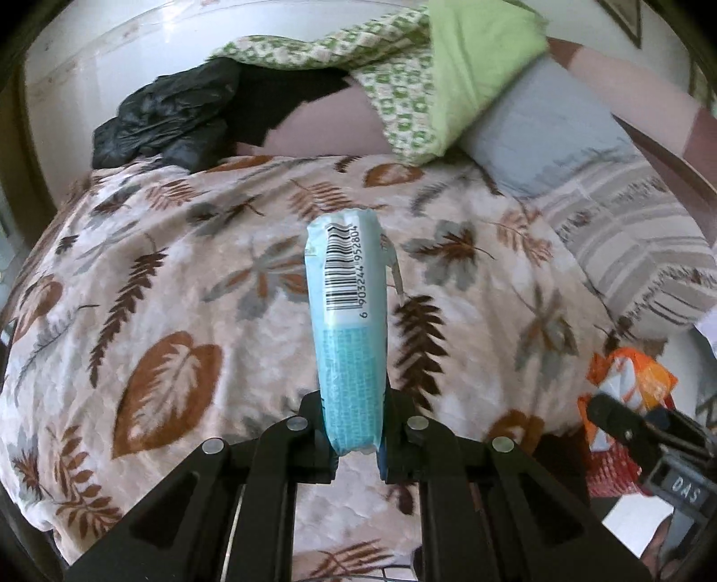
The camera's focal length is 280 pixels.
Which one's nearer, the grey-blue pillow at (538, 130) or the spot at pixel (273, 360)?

The closer one is the spot at pixel (273, 360).

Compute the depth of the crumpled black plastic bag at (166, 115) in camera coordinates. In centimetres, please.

That's 41.9 centimetres.

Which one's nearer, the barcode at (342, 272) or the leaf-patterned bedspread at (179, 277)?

I'd say the barcode.

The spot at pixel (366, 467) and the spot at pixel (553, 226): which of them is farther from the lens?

Looks like the spot at pixel (553, 226).

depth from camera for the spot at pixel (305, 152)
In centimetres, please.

About 60.0 centimetres from the camera.

